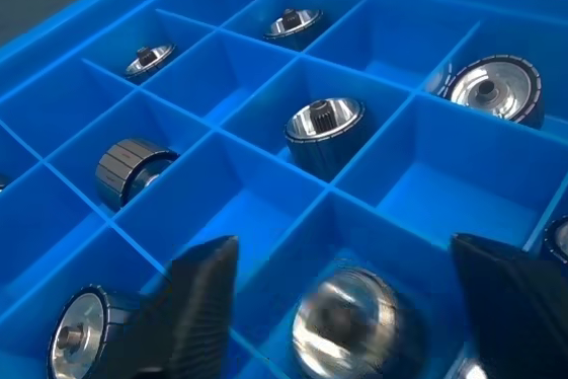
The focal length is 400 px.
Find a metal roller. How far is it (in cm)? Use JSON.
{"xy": [132, 165], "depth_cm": 15.9}
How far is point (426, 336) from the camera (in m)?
0.12
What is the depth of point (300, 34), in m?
0.20
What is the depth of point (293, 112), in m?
0.18
